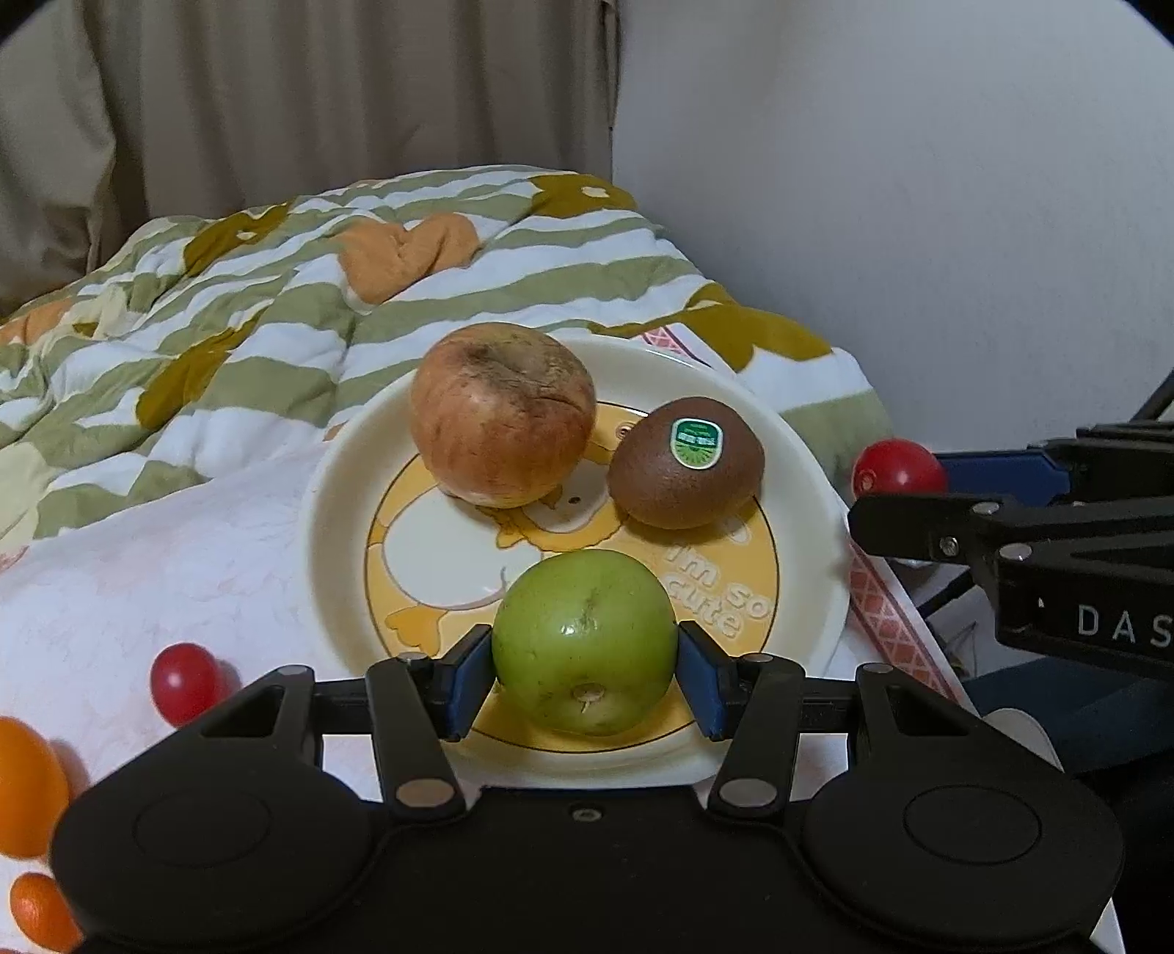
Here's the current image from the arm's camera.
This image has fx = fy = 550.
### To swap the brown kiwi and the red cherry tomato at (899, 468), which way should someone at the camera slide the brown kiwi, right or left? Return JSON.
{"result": "right"}

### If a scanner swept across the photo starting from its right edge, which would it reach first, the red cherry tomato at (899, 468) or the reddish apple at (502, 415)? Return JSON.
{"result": "the red cherry tomato"}

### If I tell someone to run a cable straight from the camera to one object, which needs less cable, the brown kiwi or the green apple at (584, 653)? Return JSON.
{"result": "the green apple"}

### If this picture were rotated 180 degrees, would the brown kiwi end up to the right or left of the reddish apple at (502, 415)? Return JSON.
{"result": "left"}

